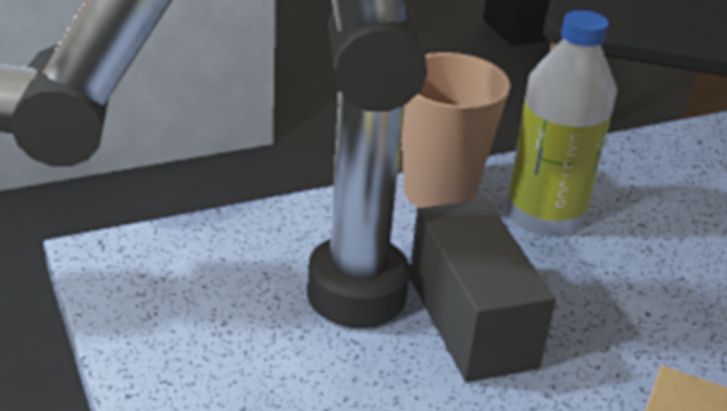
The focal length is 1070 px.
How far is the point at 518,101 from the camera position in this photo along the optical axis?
229.5cm

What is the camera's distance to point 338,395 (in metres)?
0.682

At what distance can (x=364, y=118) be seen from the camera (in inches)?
25.57

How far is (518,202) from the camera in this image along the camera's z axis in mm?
834

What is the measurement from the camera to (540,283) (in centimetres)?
68.6

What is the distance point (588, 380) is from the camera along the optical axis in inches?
27.85

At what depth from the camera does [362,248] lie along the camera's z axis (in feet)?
2.321
